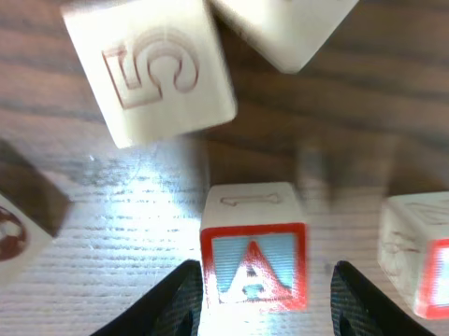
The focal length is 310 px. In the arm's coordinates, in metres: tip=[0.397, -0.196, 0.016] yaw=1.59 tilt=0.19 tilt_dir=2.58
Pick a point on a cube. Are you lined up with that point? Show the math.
Cube: at (253, 238)
Going straight down, the gripper lands at: (261, 275)
Gap right in the image ≈ -0.003 m
Gap up in the image ≈ 0.018 m
Image right, in the arm's axes = (cos(yaw), sin(yaw)) = (cos(1.59), sin(1.59)) = (-0.019, 1.000)
Image up, in the arm's axes = (-sin(yaw), cos(yaw)) = (-1.000, -0.019)
Move = gap right · image right + gap up · image up = -0.003 · (-0.019, 1.000) + 0.018 · (-1.000, -0.019) = (-0.018, -0.003) m
Target = tip + move = (0.397, -0.196) + (-0.018, -0.003) = (0.379, -0.199) m
Distance to move = √((-0.018)² + (-0.003)²) = 0.018 m
Lined up (within 0.02 m)? 0.018 < 0.02, so yes
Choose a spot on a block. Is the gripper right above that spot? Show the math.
Block: at (144, 40)
Going straight down, the gripper lands at: (261, 275)
Gap right in the image ≈ -0.027 m
Gap up in the image ≈ 0.068 m
Image right, in the arm's axes = (cos(yaw), sin(yaw)) = (cos(1.59), sin(1.59)) = (-0.019, 1.000)
Image up, in the arm's axes = (-sin(yaw), cos(yaw)) = (-1.000, -0.019)
Move = gap right · image right + gap up · image up = -0.027 · (-0.019, 1.000) + 0.068 · (-1.000, -0.019) = (-0.067, -0.028) m
Target = tip + move = (0.397, -0.196) + (-0.067, -0.028) = (0.330, -0.224) m
Distance to move = √((-0.067)² + (-0.028)²) = 0.073 m
Lined up (within 0.02 m)? 0.073 ≥ 0.02, so no
